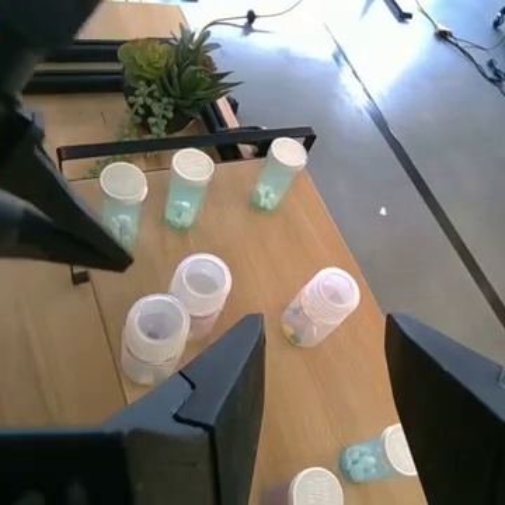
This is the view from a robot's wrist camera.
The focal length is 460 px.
Query: Hey, is the hand aimed at the plastic cup at column 122, row 180 to within about 5 cm? (Y/N)
Result: N
Query: whats the distance gripper tips -> the light blue bottle at column 191, row 162
Answer in centimeters. Reply in plain English.
Result: It's 20.9 cm.
Query: What vertical correction in the tool frame aligns the tool tip with the white cap at column 313, row 484? Answer in centimeters. Reply in plain English.
Result: Looks like 12.1 cm down.
